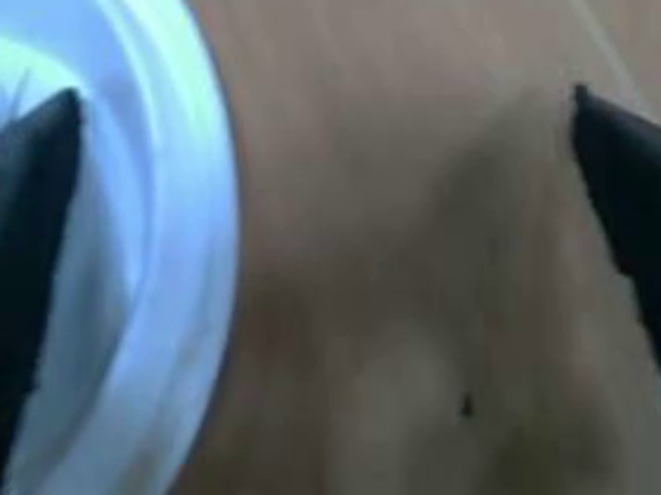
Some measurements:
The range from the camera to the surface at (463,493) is 13.3 centimetres.
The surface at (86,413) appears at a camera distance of 12.4 centimetres.
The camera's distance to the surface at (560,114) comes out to 14.8 centimetres.
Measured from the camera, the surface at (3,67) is 14.0 centimetres away.
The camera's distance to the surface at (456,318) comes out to 13.9 centimetres.
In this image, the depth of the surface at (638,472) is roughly 13.5 centimetres.
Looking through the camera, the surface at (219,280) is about 12.8 centimetres away.
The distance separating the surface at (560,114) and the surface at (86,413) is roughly 9.5 centimetres.
